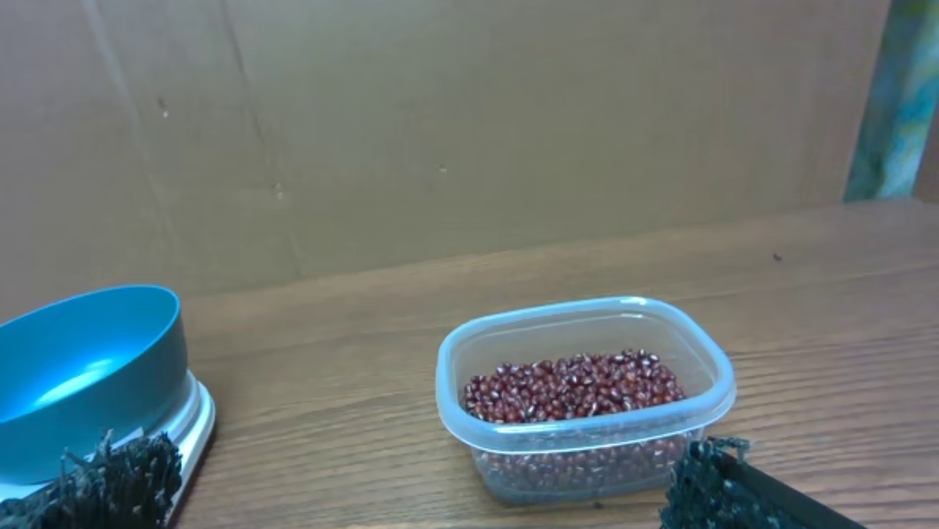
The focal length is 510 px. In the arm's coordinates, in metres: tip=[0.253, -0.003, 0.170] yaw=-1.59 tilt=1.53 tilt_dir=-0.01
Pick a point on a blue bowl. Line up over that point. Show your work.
Blue bowl: at (40, 381)
Spot straight below the gripper: below the picture
Gap right in the picture ≈ -0.331 m
Gap up in the picture ≈ 0.248 m
Picture right, in the arm's axes = (cos(yaw), sin(yaw)) = (cos(-1.59), sin(-1.59)) = (-0.019, -1.000)
Picture up, in the arm's axes = (-sin(yaw), cos(yaw)) = (1.000, -0.019)
Move = gap right * picture right + gap up * picture up = -0.331 * (-0.019, -1.000) + 0.248 * (1.000, -0.019) = (0.254, 0.326) m
New position = tip + move = (0.253, -0.003) + (0.254, 0.326) = (0.507, 0.323) m
Length of the move = sqrt(0.254^2 + 0.326^2) = 0.413 m
Already lined up (within 0.02 m)? 0.413 >= 0.02, so no
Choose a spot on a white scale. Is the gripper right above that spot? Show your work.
White scale: at (187, 425)
Spot straight below the gripper: below the picture
Gap right in the picture ≈ -0.203 m
Gap up in the picture ≈ 0.210 m
Picture right, in the arm's axes = (cos(yaw), sin(yaw)) = (cos(-1.59), sin(-1.59)) = (-0.019, -1.000)
Picture up, in the arm's axes = (-sin(yaw), cos(yaw)) = (1.000, -0.019)
Move = gap right * picture right + gap up * picture up = -0.203 * (-0.019, -1.000) + 0.210 * (1.000, -0.019) = (0.214, 0.199) m
New position = tip + move = (0.253, -0.003) + (0.214, 0.199) = (0.467, 0.196) m
Length of the move = sqrt(0.214^2 + 0.199^2) = 0.292 m
Lined up (within 0.02 m)? 0.292 >= 0.02, so no
